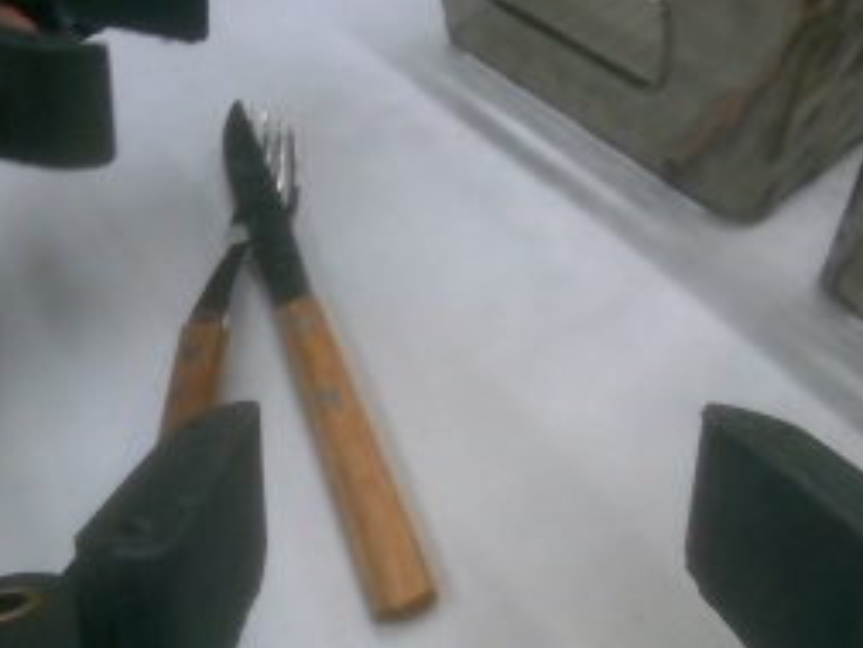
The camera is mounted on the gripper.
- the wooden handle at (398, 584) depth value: 17.4 cm
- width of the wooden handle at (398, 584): 1.5 cm
